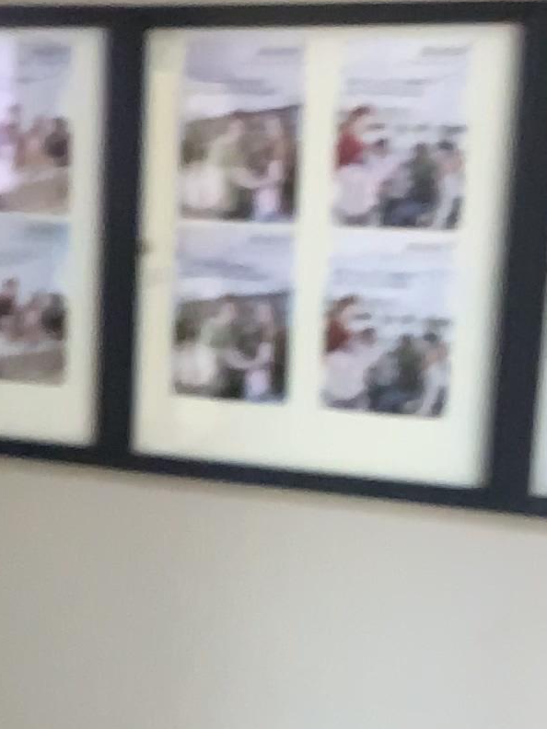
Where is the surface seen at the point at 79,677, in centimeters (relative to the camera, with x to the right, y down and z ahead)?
(-50, 82, 383)

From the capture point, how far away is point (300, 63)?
3.47 meters

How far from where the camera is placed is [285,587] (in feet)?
12.0

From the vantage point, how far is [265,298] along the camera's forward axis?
3.58m

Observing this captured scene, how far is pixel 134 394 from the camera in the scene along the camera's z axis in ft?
12.1

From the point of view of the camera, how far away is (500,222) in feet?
11.1

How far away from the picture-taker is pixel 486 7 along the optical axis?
3.34 metres

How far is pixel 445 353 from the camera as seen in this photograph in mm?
3475

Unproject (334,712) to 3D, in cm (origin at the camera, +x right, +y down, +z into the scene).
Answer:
(15, 85, 365)

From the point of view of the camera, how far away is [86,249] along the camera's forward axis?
3.68 m

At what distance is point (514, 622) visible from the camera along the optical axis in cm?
350
